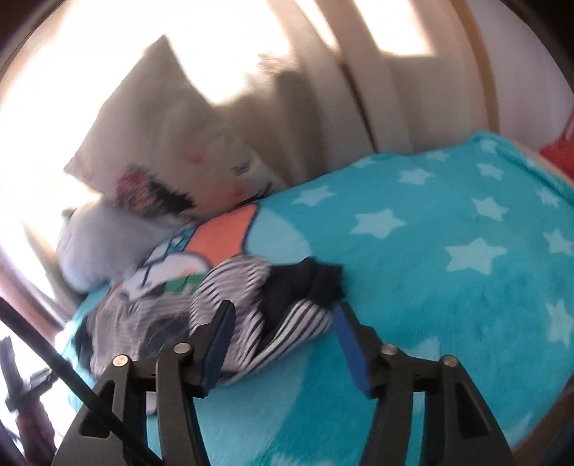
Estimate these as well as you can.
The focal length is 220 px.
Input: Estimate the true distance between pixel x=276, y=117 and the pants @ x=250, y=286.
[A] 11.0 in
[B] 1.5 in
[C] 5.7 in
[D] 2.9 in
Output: A
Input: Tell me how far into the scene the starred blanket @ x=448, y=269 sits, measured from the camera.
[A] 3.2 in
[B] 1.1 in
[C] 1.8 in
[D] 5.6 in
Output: D
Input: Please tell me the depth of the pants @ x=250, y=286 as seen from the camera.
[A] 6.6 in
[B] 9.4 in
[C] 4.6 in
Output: A
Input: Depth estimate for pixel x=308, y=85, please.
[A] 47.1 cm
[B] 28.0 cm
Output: B
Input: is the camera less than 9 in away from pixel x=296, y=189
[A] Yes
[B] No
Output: B
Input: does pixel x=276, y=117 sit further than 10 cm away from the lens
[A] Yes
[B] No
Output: A
